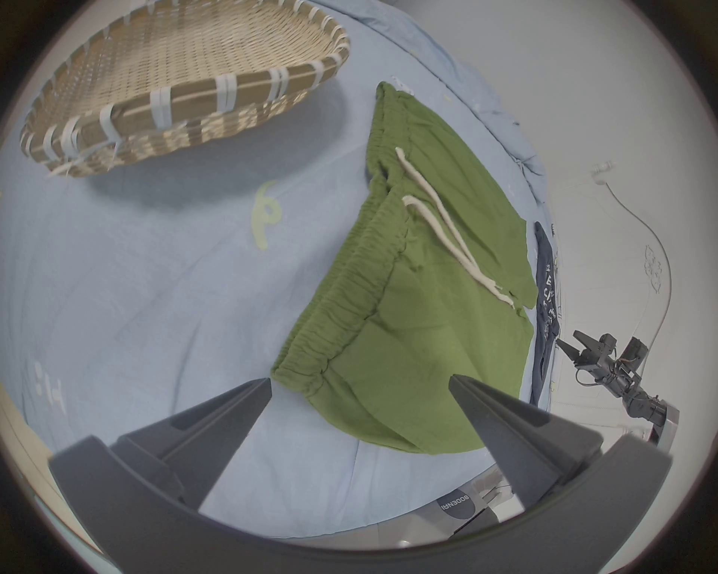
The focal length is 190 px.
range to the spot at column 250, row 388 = 72 millimetres
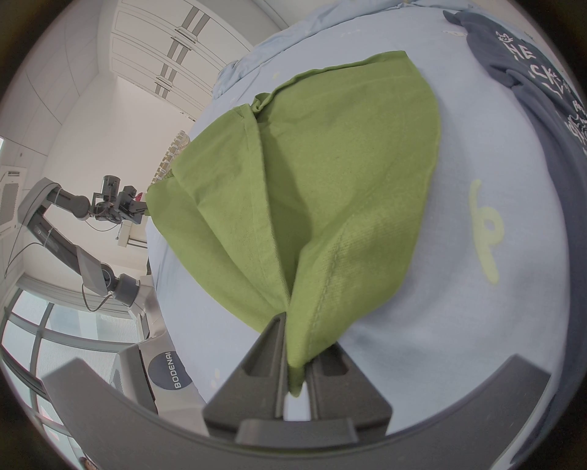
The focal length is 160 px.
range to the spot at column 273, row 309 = 97 millimetres
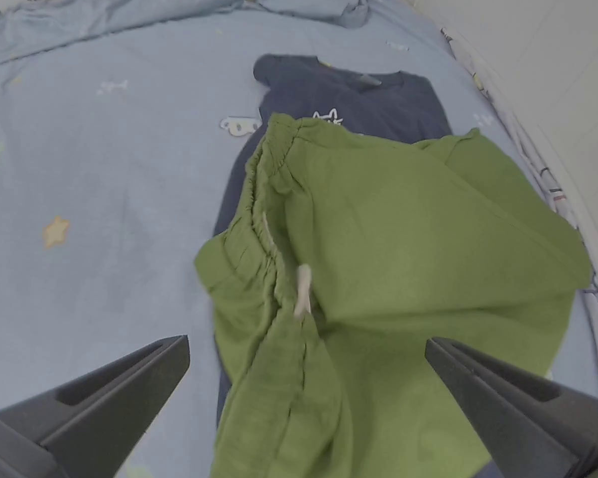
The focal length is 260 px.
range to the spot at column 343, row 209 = 203 millimetres
